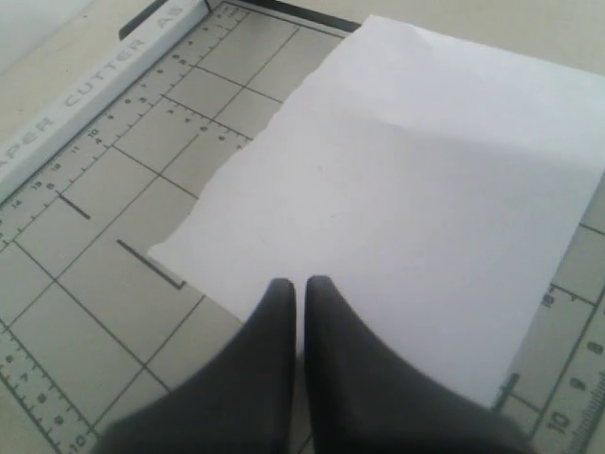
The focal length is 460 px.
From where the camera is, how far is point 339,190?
0.152 metres

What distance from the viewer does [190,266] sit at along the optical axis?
15.1cm

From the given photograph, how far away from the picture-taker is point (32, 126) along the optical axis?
0.193 m

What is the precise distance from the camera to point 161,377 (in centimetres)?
13.4

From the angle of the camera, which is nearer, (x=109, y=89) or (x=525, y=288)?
(x=525, y=288)

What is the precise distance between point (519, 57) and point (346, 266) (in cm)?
10.3

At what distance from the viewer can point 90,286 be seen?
15.5 centimetres

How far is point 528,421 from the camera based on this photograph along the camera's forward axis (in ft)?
0.361

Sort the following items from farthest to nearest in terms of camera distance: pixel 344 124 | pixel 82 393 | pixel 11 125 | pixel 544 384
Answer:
1. pixel 11 125
2. pixel 344 124
3. pixel 82 393
4. pixel 544 384

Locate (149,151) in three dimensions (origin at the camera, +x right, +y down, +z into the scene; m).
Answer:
(-0.061, -0.030, 0.182)

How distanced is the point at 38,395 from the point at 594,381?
0.491 feet

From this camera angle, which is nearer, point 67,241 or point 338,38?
point 67,241

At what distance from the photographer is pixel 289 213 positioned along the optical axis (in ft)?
0.500

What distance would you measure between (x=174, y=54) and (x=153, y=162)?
2.46 inches

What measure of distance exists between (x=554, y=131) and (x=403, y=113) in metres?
0.047

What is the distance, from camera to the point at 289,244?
147mm

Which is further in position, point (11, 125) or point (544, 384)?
point (11, 125)

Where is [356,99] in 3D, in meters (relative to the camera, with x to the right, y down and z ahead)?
(0.020, -0.047, 0.169)

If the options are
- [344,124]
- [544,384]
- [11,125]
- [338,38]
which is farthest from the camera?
[11,125]

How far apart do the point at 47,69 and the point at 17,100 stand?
1.13 inches

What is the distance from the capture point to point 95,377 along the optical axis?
0.455ft

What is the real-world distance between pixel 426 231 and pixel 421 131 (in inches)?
1.52

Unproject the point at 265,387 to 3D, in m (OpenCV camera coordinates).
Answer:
(-0.005, 0.023, 0.069)
